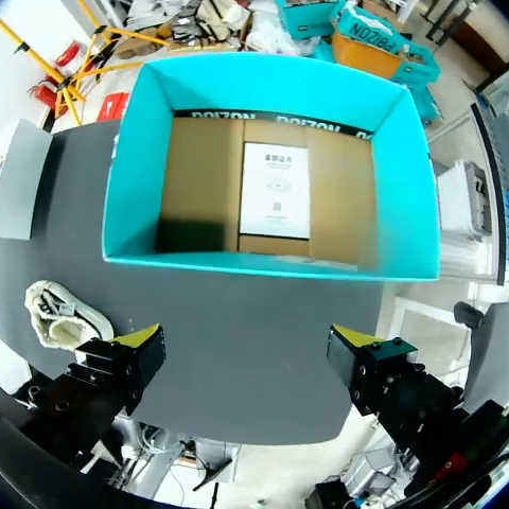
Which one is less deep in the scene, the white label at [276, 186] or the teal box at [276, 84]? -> The teal box.
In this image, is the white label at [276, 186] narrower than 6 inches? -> Yes.
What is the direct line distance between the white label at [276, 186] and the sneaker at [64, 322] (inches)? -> Around 19.5 inches.
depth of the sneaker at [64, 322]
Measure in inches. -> Around 12.8 inches.
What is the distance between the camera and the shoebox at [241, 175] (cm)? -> Around 36.4 centimeters.
